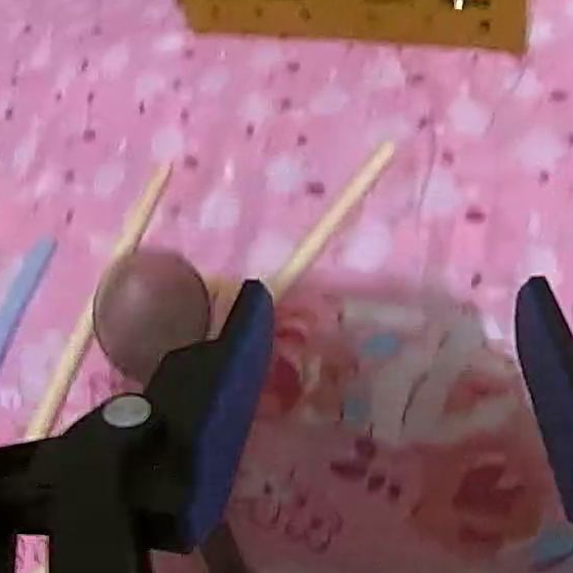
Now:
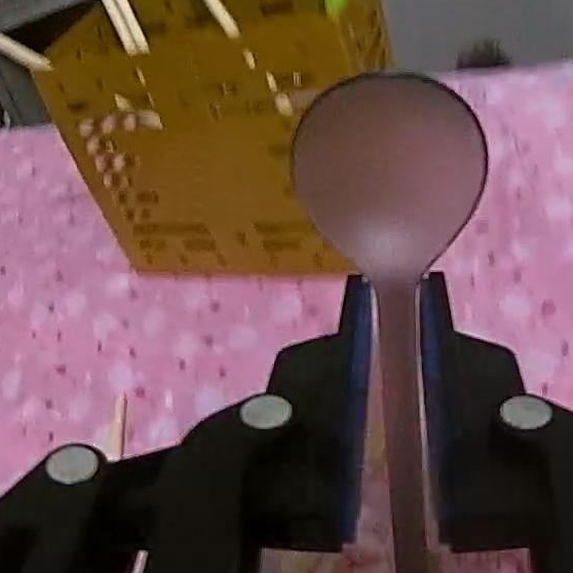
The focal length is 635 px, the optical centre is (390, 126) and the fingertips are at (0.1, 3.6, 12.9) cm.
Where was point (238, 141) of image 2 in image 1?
out of view
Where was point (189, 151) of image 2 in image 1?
out of view
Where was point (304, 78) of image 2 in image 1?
out of view
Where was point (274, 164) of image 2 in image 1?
out of view
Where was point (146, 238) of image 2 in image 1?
out of view
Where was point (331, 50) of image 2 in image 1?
out of view
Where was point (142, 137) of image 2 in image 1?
out of view
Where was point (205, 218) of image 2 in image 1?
out of view
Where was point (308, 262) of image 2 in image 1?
[416, 22]
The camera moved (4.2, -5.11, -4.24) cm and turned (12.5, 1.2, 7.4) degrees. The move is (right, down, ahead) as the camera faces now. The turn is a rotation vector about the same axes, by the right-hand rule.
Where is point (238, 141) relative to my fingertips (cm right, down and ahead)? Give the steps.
Match in image 1: out of view, so can't triangulate
Depth ≈ 26.2 cm
Right of the camera = (x - centre x) * depth / focal length = (238 - 390) * 26.2 / 635 = -6.3 cm
Down from the camera = (y - centre y) * depth / focal length = (141 - 126) * 26.2 / 635 = 0.6 cm
From the fingertips = (right, down, depth) - fingertips = (-6.3, 0.6, 26.2) - (0.1, 3.6, 12.9) = (-6.4, -3.0, 13.3) cm
Is that point where the fingertips would close? no
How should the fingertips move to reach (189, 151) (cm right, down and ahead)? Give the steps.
Match in image 1: out of view, so can't triangulate
Depth ≈ 26.9 cm
Right of the camera ≈ -8.9 cm
Down from the camera ≈ 1.1 cm
From the fingertips = (right, down, depth) - fingertips = (-8.9, 1.1, 26.9) - (0.1, 3.6, 12.9) = (-9.0, -2.5, 14.0) cm
Is that point where the fingertips would close? no
